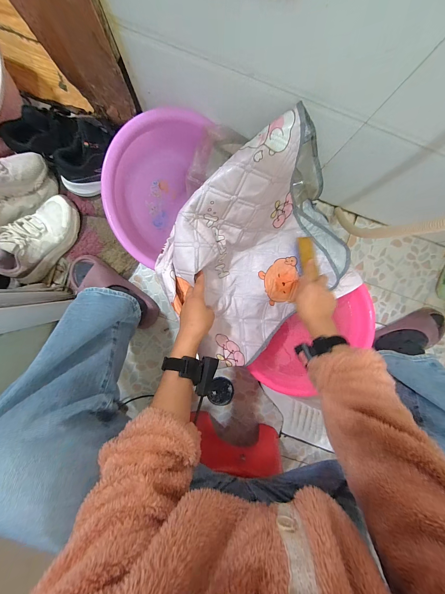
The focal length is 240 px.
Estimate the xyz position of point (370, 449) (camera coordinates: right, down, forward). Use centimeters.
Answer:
(18.5, 19.0, 29.5)

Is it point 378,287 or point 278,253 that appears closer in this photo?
point 278,253

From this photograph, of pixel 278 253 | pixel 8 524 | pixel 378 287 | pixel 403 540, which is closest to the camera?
pixel 403 540

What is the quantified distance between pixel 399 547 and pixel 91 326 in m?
0.493

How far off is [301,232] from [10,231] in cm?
69.7

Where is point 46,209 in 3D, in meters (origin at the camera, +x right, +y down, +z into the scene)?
(-0.438, -0.216, 0.586)

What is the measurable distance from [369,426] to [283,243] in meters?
0.419

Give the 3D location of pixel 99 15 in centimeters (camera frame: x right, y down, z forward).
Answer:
(-18.4, -41.9, 35.3)

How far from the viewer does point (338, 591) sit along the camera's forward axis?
178mm

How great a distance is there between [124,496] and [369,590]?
0.235 metres

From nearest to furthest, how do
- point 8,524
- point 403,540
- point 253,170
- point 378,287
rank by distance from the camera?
point 403,540 < point 8,524 < point 253,170 < point 378,287

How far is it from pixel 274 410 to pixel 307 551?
0.548 metres

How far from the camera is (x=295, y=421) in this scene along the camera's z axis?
2.448 feet

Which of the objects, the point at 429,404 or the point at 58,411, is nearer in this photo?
the point at 58,411

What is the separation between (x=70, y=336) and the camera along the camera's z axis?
399mm

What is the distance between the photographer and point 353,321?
646 mm

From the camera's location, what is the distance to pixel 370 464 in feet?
0.930

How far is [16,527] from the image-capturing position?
9.80 inches

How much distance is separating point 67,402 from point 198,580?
24.7cm

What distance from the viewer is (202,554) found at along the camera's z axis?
0.719 ft

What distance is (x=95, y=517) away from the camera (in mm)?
238

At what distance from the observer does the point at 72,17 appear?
14.09 inches

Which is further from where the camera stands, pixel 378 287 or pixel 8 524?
pixel 378 287
